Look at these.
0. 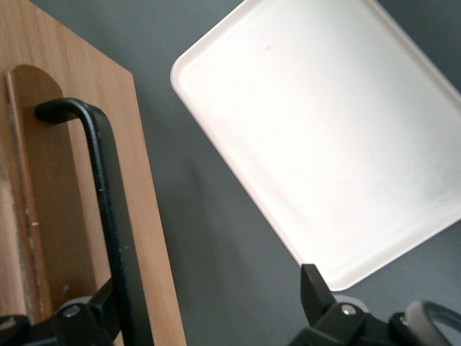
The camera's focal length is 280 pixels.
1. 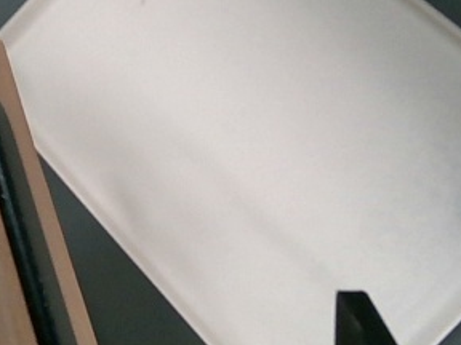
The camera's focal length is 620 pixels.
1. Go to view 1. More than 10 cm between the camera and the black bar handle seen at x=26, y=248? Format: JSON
{"result": true}
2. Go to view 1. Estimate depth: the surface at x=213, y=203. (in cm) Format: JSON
{"result_cm": 44.1}
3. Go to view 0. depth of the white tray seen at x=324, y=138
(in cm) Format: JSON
{"result_cm": 36.2}
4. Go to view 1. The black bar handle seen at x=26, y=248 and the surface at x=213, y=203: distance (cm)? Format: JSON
{"result_cm": 25.5}
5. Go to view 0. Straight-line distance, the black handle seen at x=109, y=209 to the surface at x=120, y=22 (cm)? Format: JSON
{"result_cm": 41.2}
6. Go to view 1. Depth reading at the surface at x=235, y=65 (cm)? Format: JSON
{"result_cm": 44.4}
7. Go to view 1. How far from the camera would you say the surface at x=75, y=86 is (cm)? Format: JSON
{"result_cm": 46.2}
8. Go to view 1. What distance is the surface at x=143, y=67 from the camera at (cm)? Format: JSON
{"result_cm": 45.5}
